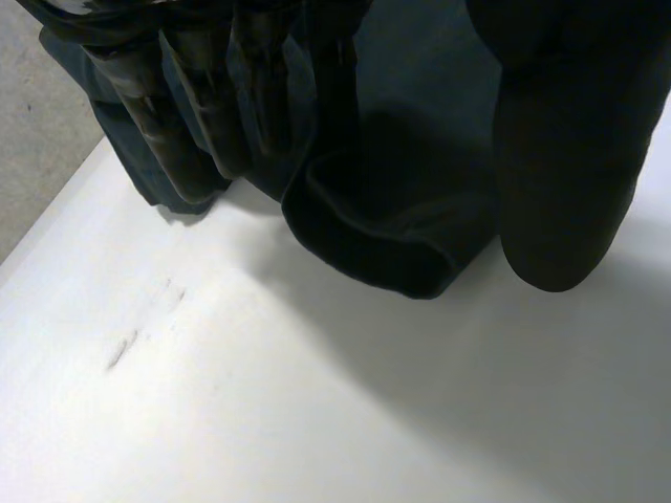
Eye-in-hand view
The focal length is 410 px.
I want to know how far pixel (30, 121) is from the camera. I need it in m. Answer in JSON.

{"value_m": 0.627}

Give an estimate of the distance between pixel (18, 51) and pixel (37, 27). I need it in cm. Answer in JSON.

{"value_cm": 4.5}

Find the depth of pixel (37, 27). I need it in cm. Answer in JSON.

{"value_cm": 60.1}

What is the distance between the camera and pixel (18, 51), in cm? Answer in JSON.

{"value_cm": 59.6}

